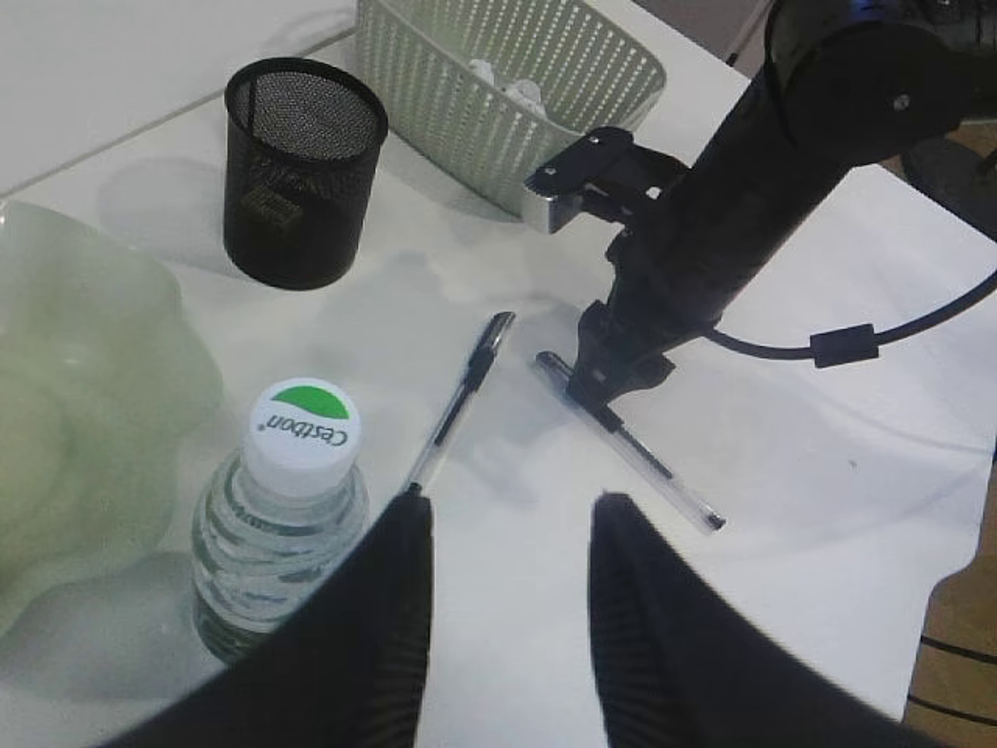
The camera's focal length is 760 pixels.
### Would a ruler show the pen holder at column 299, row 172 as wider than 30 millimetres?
yes

